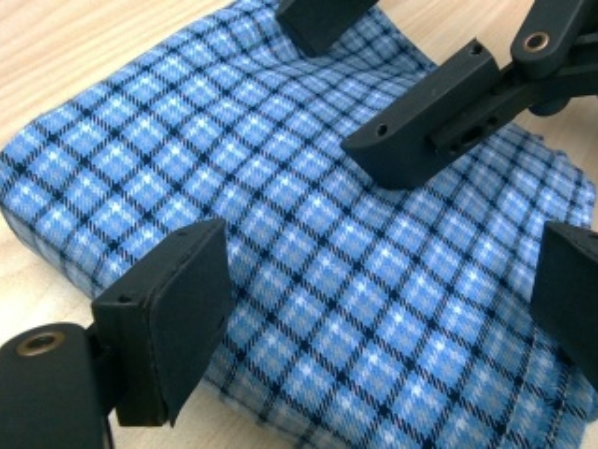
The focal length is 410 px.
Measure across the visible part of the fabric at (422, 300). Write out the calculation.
Physical size ≈ 15.2 cm
Opposite edges: (124, 67), (584, 426)
Size in the image = √((584 − 124)² + (426 − 67)²) = 584 px
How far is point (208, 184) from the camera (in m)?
0.11
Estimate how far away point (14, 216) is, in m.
0.10
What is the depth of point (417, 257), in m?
0.10
